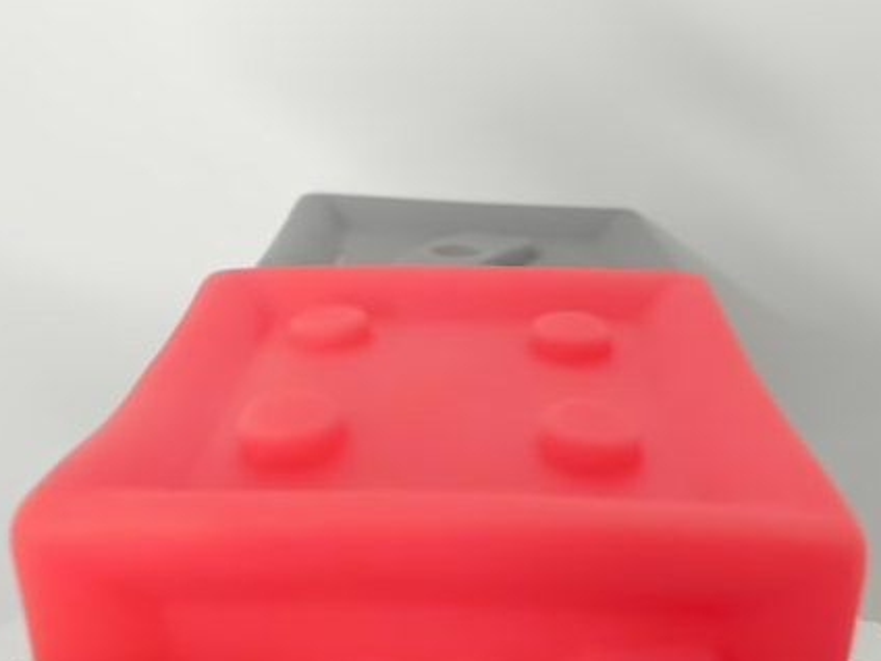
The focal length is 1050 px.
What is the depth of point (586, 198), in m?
0.17
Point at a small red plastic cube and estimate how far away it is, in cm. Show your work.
Pixel: (404, 518)
Endpoints: (17, 519), (852, 519)
Apparent span = 852 - 17 = 835 px
Actual span ≈ 5.7 cm
Depth = focal length × actual span / apparent span = 1050 × 5.7 / 835 = 7.2 cm
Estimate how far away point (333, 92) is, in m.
0.16
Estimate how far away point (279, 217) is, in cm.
16.8
